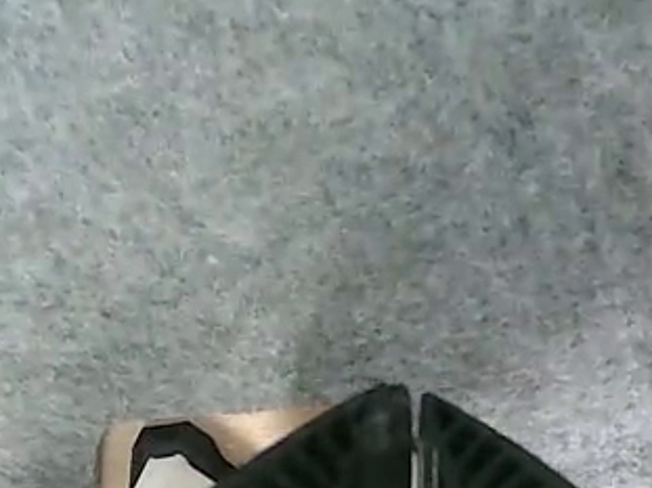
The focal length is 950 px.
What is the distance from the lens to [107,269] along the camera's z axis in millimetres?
218

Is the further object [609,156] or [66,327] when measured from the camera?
[66,327]

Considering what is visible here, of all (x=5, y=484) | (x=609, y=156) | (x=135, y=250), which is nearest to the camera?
(x=609, y=156)

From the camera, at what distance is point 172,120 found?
0.19 metres

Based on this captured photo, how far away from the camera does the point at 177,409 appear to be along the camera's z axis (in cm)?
24.0

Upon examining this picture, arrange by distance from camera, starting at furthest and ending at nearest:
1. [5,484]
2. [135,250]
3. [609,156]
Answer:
[5,484] > [135,250] > [609,156]

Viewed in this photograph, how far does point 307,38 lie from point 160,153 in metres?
0.04

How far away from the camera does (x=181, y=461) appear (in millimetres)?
245

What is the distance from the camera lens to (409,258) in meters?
0.20

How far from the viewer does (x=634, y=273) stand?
0.615 ft

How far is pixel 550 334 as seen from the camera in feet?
0.66

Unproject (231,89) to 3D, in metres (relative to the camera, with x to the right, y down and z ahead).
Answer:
(-0.018, -0.029, 0.184)

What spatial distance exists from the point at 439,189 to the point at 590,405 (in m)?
0.07

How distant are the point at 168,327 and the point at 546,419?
0.09m

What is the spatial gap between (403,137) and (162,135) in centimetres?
4.8

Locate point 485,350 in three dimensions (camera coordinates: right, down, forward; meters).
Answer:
(0.035, 0.024, 0.208)

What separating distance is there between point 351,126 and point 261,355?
66 mm

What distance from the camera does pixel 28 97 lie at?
196 mm

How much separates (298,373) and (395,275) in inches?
1.52

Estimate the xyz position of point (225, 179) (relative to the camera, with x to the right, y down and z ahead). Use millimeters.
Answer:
(-20, -13, 197)

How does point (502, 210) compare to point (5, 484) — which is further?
point (5, 484)

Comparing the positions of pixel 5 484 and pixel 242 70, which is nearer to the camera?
pixel 242 70

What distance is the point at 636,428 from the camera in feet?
0.69
